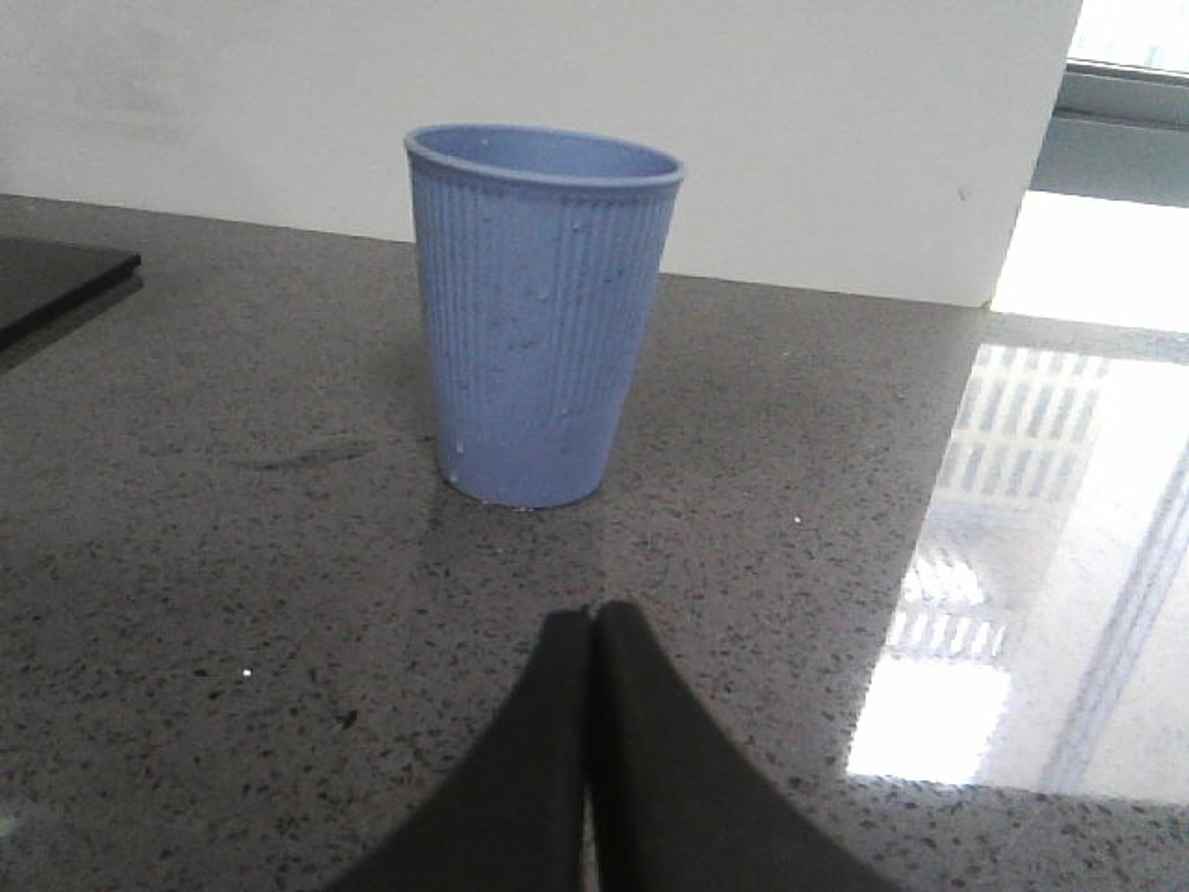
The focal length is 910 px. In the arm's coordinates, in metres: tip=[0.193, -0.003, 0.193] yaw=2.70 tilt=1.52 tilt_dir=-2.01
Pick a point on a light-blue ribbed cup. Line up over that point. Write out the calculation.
Light-blue ribbed cup: pixel (539, 316)
Spot straight below the gripper: below the picture
Gap right in the picture ≈ -0.016 m
Gap up in the picture ≈ 0.147 m
Picture right, in the arm's axes = (cos(yaw), sin(yaw)) = (cos(2.70), sin(2.70)) = (-0.904, 0.427)
Picture up, in the arm's axes = (-sin(yaw), cos(yaw)) = (-0.427, -0.904)
Move = gap right * picture right + gap up * picture up = -0.016 * (-0.904, 0.427) + 0.147 * (-0.427, -0.904) = (-0.048, -0.140) m
Goal = tip + move = (0.193, -0.003) + (-0.048, -0.140) = (0.145, -0.143) m
Length of the move = sqrt((-0.048)^2 + (-0.140)^2) = 0.148 m
Lined up before moving (within 0.02 m)? 0.148 >= 0.02, so no
